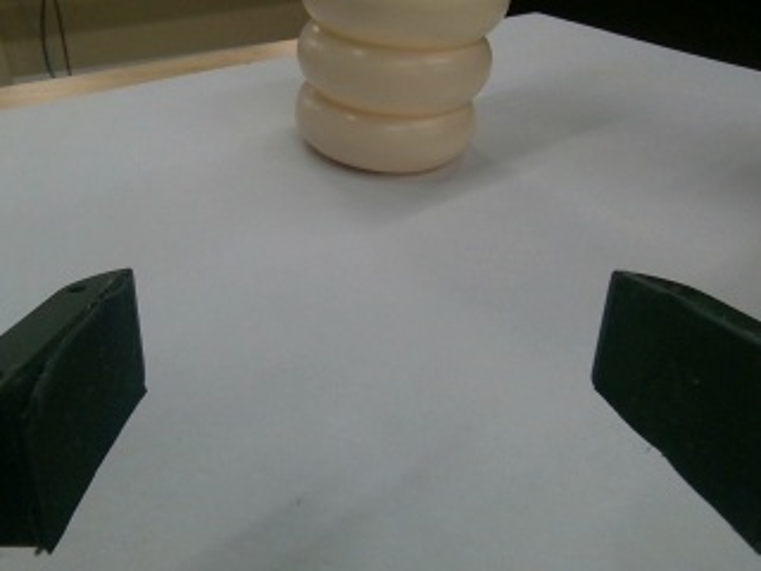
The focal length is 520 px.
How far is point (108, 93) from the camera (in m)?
0.35
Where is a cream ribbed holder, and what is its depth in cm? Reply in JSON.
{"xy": [393, 53], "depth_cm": 24.2}
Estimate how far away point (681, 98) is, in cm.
40.2
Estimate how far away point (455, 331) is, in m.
0.20
